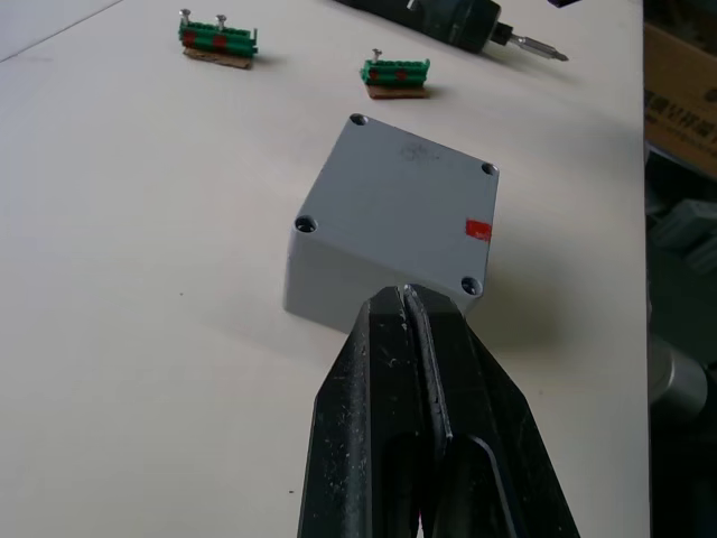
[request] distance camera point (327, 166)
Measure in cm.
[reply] about 18.0cm
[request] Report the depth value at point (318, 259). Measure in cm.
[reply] about 16.4cm
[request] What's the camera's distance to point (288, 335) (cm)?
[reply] about 19.0cm
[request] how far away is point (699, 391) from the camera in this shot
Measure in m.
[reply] about 0.348m
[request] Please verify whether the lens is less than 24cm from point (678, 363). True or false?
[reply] false
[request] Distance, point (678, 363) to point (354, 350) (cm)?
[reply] about 39.5cm
